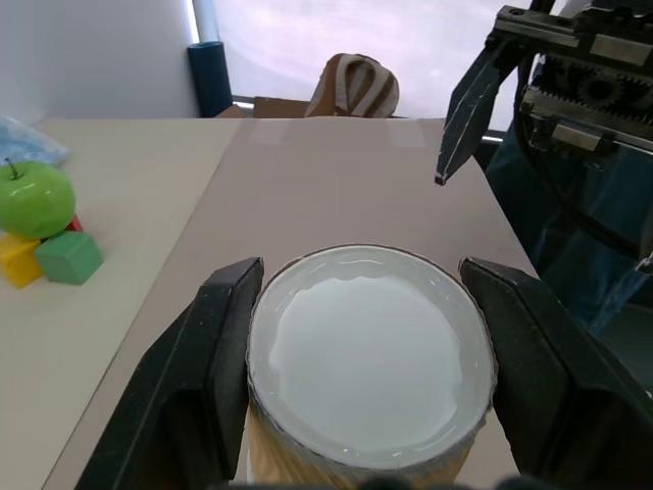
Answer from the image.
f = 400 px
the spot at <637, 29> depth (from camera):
12.9cm
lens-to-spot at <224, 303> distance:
8.0cm
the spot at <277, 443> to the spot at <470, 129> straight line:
11.8cm
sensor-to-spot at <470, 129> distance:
14.0cm
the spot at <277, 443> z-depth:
7.2cm
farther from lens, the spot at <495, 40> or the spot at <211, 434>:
The spot at <495, 40>
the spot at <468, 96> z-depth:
14.3cm
